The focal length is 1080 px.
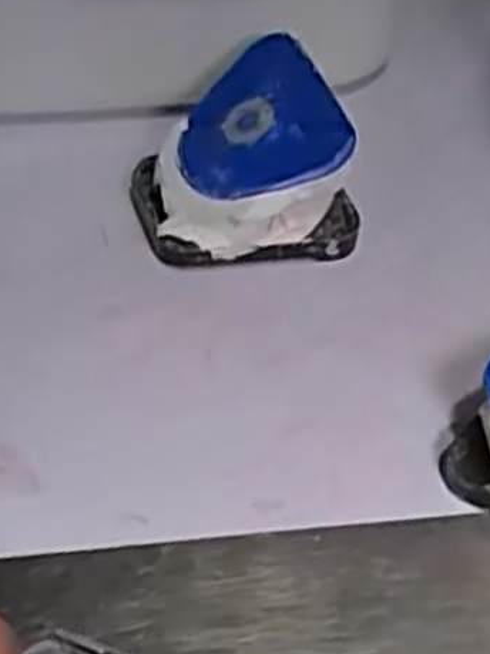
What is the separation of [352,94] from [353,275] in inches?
3.95

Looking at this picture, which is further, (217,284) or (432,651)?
(217,284)

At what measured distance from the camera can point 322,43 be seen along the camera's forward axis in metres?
0.412

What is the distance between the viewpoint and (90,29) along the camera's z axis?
382 mm

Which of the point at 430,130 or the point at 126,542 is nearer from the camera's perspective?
the point at 126,542

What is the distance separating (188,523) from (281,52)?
166mm

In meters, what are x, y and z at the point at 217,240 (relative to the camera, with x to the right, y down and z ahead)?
(-0.009, -0.027, 0.354)

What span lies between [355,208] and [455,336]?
0.187 ft

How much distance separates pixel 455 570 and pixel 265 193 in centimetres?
13.1

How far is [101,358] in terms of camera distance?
0.338 metres

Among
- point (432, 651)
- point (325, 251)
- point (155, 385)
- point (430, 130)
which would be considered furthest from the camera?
point (430, 130)

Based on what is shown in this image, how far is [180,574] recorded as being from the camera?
0.922 feet

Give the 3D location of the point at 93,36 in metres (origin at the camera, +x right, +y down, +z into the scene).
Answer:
(-0.052, -0.098, 0.385)

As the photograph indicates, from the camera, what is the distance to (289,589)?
278 millimetres

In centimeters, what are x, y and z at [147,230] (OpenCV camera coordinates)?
(-3.2, -3.1, 36.5)

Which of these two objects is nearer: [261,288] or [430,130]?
[261,288]

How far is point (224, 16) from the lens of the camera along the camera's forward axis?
1.261ft

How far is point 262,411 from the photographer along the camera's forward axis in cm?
32.7

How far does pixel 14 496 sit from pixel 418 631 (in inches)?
4.56

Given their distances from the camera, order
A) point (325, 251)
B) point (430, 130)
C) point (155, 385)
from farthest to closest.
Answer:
point (430, 130) > point (325, 251) > point (155, 385)

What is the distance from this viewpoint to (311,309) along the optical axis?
13.98 inches

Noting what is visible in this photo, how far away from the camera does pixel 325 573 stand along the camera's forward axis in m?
0.282

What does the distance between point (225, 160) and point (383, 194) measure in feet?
0.219
